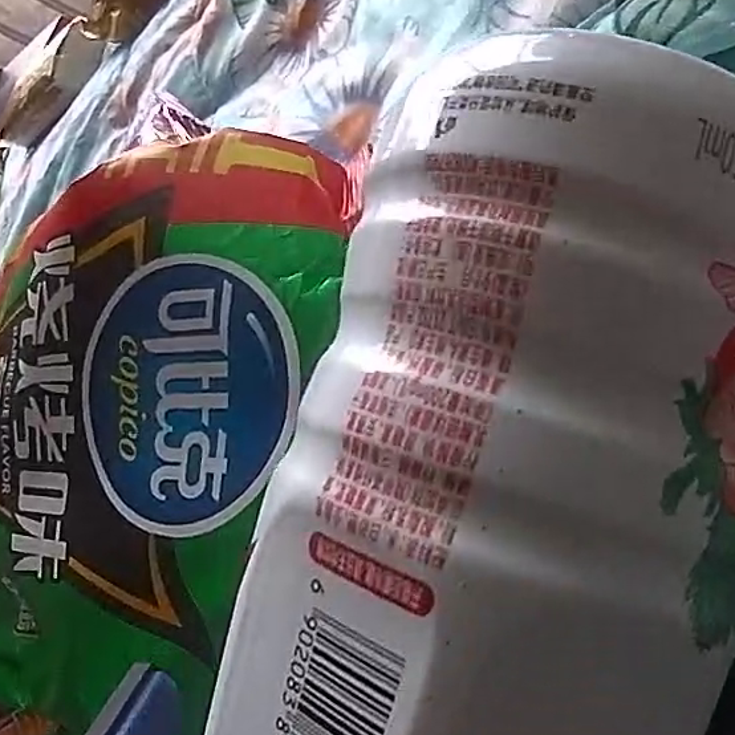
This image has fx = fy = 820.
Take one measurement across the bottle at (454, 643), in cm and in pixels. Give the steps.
Real size: about 5.4 cm
Opposite edges: (244, 576), (706, 723)
Size in pixels = sqrt((706 - 244)^2 + (723 - 576)^2) = 485 px
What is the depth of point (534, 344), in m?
0.077
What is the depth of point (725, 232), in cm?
7.8
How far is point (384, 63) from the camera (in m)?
0.193
